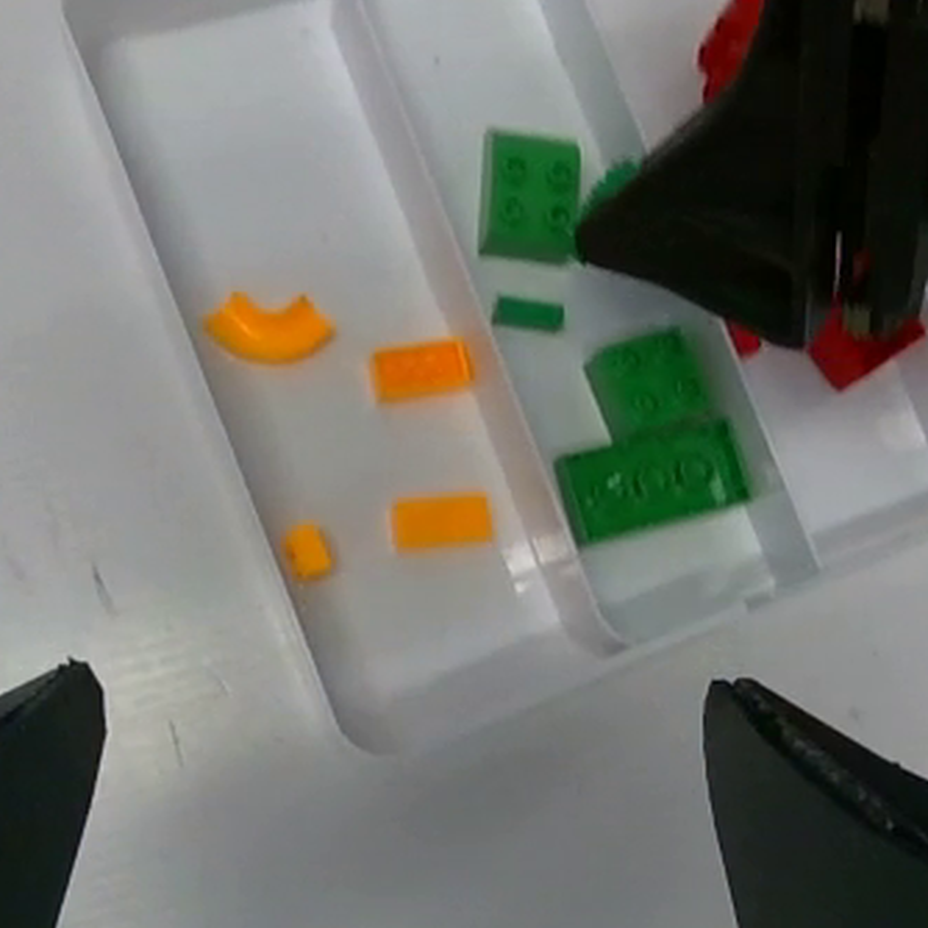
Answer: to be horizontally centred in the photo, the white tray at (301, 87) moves right.
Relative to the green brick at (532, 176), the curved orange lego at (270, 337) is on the left in the image.
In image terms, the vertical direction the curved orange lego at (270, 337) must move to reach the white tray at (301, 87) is up.
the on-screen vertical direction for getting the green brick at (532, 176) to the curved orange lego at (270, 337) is down
